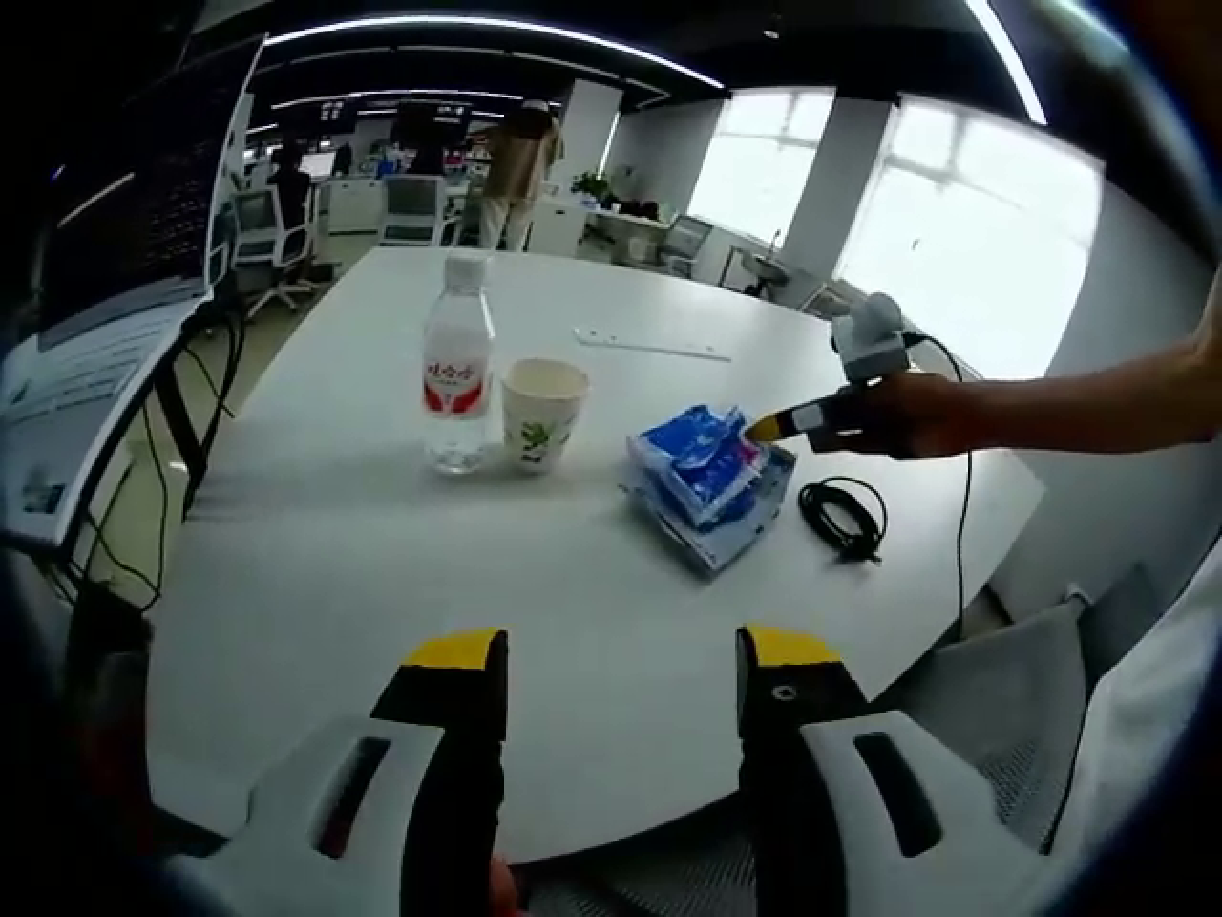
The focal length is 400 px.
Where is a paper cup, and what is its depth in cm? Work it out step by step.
Location: (531, 444)
Opposite edges: (515, 464), (555, 362)
Apparent span = sqrt((555 - 515)^2 + (464 - 362)^2) = 110 px
Physical span: about 9.3 cm
Depth = focal length * physical span / apparent span = 400 * 9.3 / 110 = 33.8 cm
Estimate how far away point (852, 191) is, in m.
2.163
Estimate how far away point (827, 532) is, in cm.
37.2
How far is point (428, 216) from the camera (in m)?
2.032
